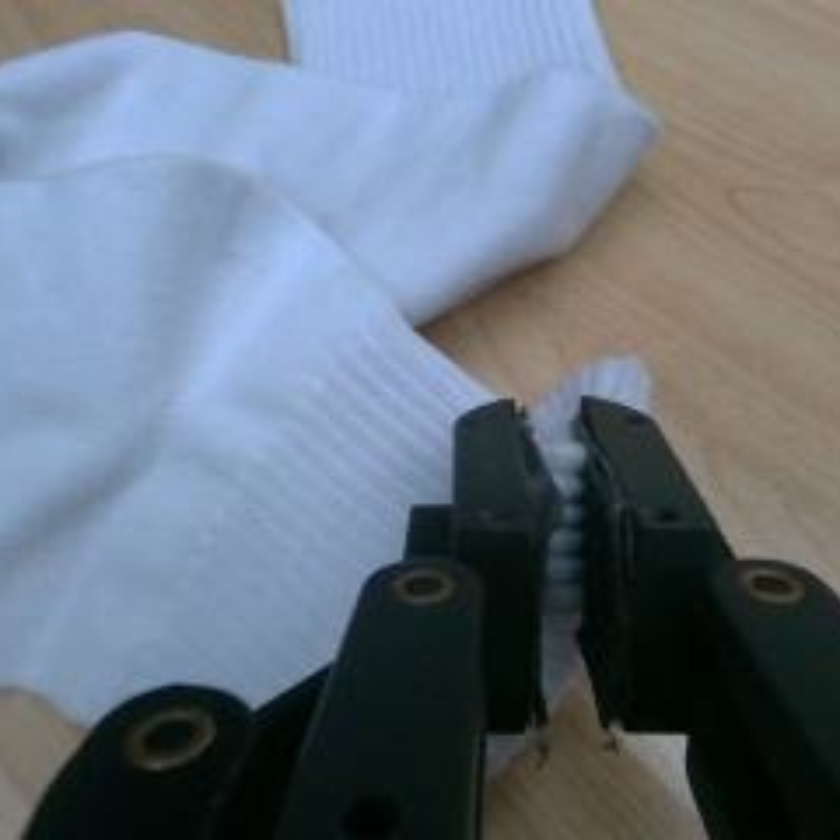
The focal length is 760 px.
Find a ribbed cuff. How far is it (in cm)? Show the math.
Position in the image: (407, 43)
Edges: (292, 45), (603, 45)
Apparent size = 603 - 292 = 311 px
Real size ≈ 7.0 cm
Depth = focal length × real size / apparent size = 760 × 7.0 / 311 = 17.1 cm
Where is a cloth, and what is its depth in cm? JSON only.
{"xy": [103, 404], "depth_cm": 10.5}
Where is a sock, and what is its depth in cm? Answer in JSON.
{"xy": [453, 183], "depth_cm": 13.6}
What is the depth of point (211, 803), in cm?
4.9
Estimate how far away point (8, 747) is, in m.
0.114
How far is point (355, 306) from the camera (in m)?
0.110
